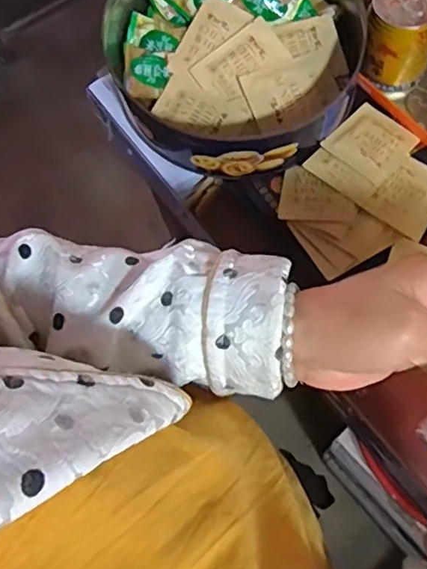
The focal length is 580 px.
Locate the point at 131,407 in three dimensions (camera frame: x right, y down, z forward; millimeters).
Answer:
(-32, 47, 242)

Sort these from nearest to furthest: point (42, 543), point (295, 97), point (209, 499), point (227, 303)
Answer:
point (42, 543)
point (209, 499)
point (227, 303)
point (295, 97)

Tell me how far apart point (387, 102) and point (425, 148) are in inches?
2.30

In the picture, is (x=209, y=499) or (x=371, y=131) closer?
(x=209, y=499)

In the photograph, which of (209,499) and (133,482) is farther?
(209,499)

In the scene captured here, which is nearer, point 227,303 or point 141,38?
point 227,303

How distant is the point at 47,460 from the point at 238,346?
0.116 meters

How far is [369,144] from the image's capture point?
48.3 centimetres

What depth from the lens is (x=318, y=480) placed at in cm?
39.5

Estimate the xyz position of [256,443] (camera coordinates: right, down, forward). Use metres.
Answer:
(0.024, 0.084, 0.327)

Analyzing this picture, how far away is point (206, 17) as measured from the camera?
492mm

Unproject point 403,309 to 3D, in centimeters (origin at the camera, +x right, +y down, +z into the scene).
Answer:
(9.1, 1.1, 27.6)

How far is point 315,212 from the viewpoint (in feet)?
1.531

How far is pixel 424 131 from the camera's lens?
50.3 cm

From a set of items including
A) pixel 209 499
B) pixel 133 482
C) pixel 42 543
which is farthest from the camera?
pixel 209 499

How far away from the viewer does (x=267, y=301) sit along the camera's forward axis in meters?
0.290

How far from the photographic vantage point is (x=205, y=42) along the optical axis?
49.5 centimetres

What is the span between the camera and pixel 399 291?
0.920ft

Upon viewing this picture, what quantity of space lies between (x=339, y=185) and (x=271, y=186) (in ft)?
0.196

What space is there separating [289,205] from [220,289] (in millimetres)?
196

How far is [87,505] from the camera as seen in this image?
0.214 metres
